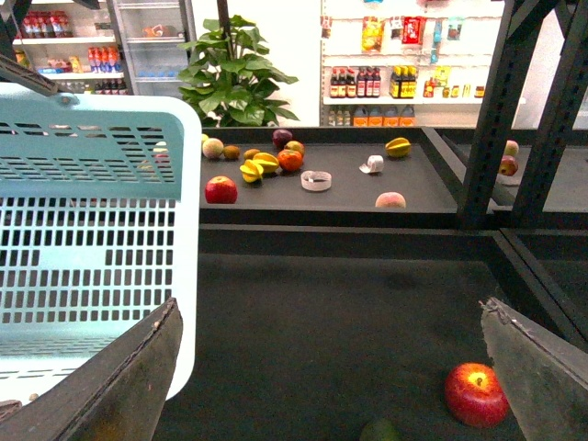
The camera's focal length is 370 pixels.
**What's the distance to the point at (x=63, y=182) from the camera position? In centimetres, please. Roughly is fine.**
Estimated at 47 centimetres.

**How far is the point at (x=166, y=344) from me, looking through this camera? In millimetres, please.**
The camera is 87 millimetres from the point at (x=166, y=344).

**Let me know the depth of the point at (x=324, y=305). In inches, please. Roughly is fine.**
Around 29 inches.

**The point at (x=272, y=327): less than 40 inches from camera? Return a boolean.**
True

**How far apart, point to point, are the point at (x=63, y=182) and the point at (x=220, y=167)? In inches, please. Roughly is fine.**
Just about 35 inches.

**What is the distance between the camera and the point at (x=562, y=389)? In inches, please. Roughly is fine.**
Around 3 inches.

